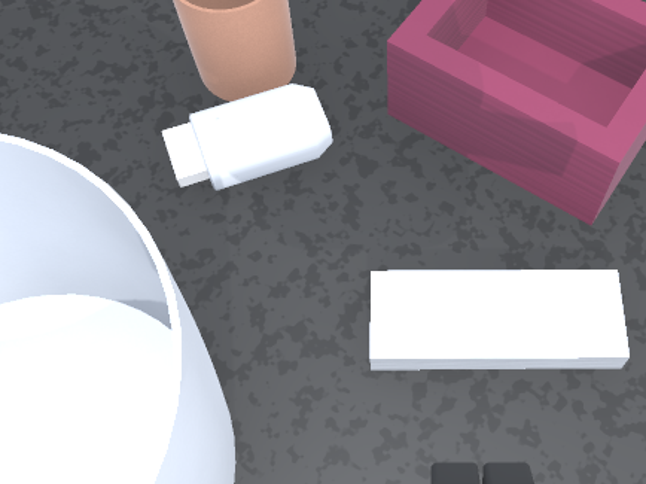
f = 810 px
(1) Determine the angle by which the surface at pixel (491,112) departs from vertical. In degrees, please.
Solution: Roughly 0°.
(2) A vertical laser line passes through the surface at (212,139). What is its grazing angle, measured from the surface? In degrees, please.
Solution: Roughly 90°.
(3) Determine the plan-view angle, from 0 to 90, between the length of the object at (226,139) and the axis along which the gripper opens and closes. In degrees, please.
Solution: Roughly 22°.
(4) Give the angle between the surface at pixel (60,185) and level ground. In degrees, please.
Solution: Roughly 89°.
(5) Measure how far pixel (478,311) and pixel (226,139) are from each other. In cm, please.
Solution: Roughly 10 cm.
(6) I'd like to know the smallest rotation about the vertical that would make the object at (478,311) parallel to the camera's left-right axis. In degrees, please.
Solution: Roughly 2°.
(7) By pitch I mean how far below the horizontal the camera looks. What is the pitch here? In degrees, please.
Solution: Roughly 62°.
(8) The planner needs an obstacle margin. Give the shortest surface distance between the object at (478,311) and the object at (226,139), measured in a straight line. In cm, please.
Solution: Roughly 5 cm.
